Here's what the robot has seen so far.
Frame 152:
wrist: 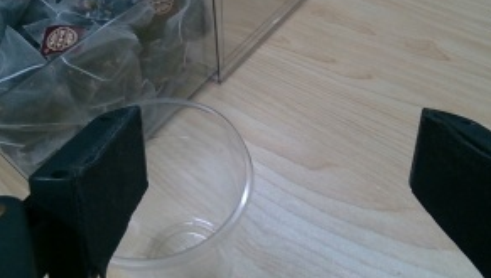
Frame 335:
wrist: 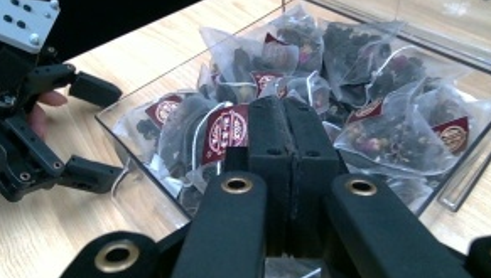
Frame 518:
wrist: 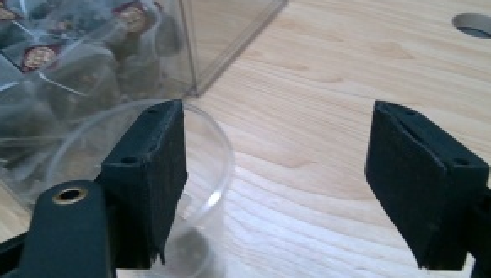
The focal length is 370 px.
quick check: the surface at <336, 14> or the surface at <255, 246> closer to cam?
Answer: the surface at <255, 246>
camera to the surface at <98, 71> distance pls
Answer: ~20.9 centimeters
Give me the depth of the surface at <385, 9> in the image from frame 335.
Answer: ~35.6 centimeters
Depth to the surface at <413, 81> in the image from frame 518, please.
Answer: ~30.9 centimeters
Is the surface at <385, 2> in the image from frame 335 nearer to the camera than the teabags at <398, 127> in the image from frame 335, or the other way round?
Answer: the teabags at <398, 127> in the image from frame 335
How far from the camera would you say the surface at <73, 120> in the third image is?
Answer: ~20.6 centimeters
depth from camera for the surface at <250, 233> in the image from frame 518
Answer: ~22.1 centimeters
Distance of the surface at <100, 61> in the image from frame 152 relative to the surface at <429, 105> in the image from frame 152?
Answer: ~23.6 centimeters
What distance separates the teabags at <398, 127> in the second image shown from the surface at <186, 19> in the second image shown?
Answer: ~32.7 centimeters
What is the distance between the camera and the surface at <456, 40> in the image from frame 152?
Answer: ~32.8 centimeters
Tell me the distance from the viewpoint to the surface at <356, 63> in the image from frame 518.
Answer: ~32.9 centimeters
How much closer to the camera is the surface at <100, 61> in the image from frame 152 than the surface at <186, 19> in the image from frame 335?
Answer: 23.9 centimeters
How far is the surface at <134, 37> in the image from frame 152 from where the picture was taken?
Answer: ~19.8 centimeters
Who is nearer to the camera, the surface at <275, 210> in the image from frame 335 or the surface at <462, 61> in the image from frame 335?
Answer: the surface at <275, 210> in the image from frame 335
